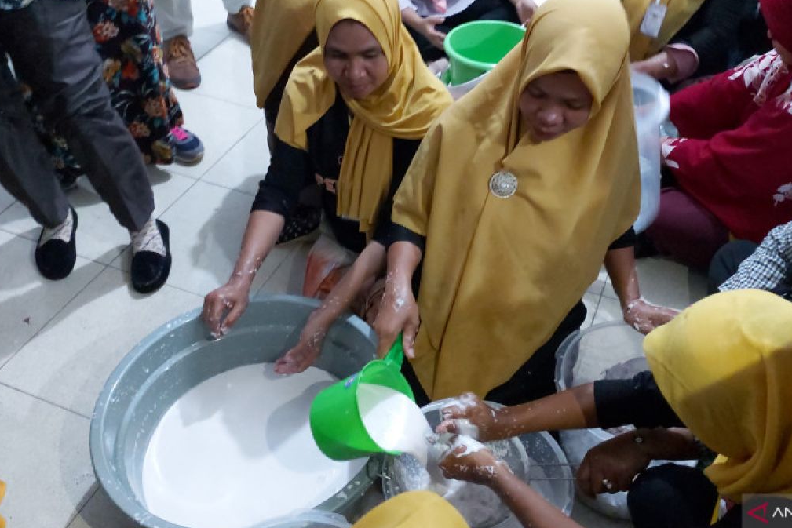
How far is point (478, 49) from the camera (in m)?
1.832
